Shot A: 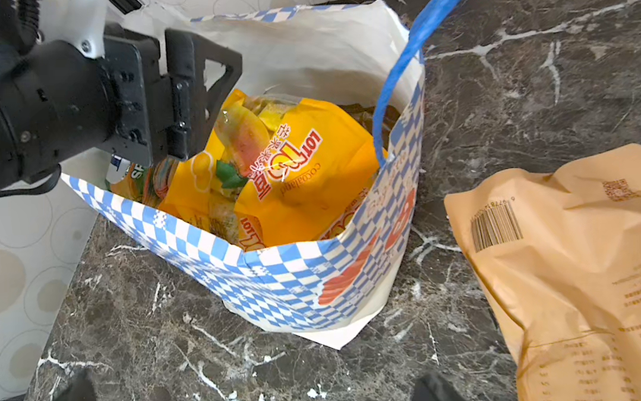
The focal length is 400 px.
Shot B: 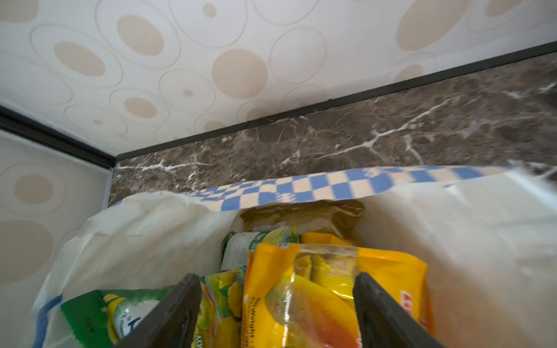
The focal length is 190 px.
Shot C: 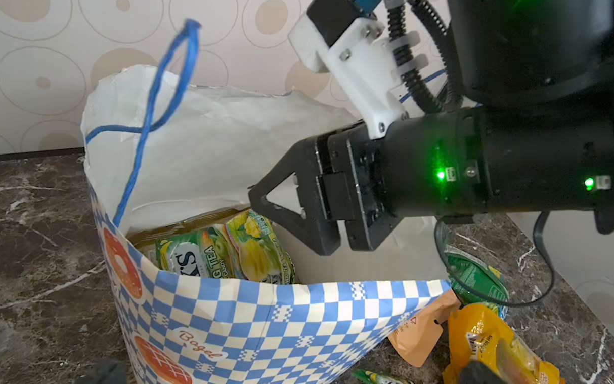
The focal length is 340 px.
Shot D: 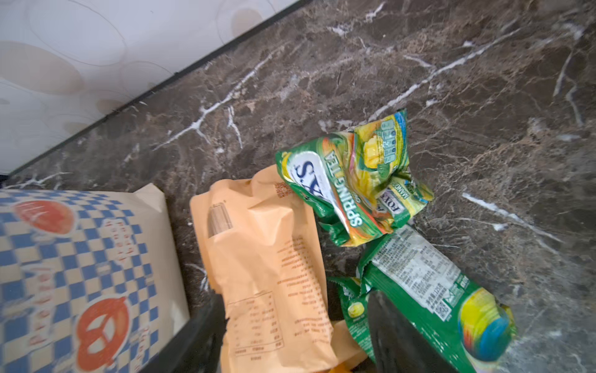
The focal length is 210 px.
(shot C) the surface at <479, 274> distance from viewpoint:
553 millimetres
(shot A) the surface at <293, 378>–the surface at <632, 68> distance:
438 millimetres
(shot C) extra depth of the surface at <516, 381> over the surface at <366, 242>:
254 millimetres
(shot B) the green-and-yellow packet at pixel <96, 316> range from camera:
126 millimetres
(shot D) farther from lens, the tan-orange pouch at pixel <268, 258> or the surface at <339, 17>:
the surface at <339, 17>
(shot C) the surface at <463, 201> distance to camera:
181 millimetres
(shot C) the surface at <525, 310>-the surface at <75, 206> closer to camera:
the surface at <75, 206>
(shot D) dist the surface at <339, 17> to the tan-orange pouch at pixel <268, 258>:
312 millimetres
